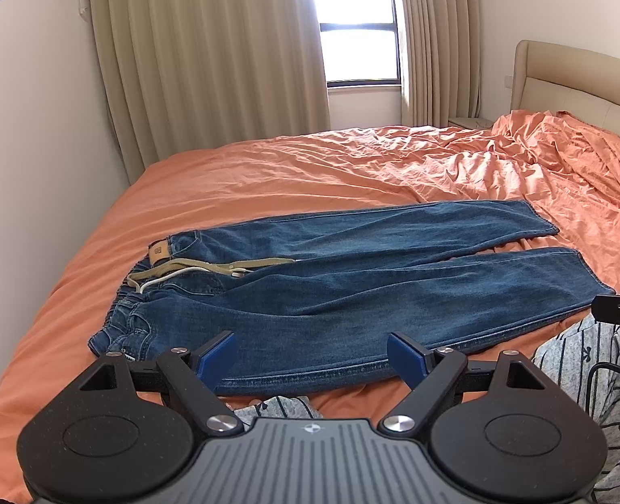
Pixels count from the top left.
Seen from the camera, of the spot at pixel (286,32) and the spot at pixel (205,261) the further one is the spot at pixel (286,32).
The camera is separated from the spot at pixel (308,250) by 58.1 centimeters.
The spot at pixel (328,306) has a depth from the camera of 43.4 centimeters.
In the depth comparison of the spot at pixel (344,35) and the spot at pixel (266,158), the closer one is the spot at pixel (266,158).
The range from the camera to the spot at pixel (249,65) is 155.4 centimeters.
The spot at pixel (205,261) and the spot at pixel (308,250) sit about 20.1 centimeters from each other.
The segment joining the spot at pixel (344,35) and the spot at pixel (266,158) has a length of 137.6 centimeters.
